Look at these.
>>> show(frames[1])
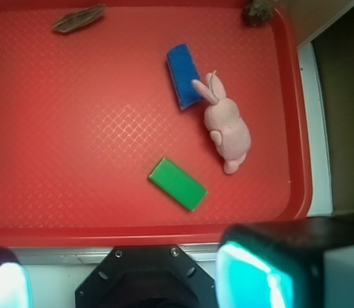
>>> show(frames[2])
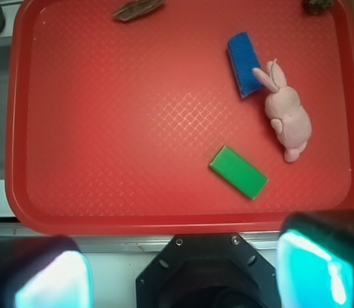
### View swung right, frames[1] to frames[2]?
no

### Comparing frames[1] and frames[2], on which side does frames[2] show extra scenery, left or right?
left

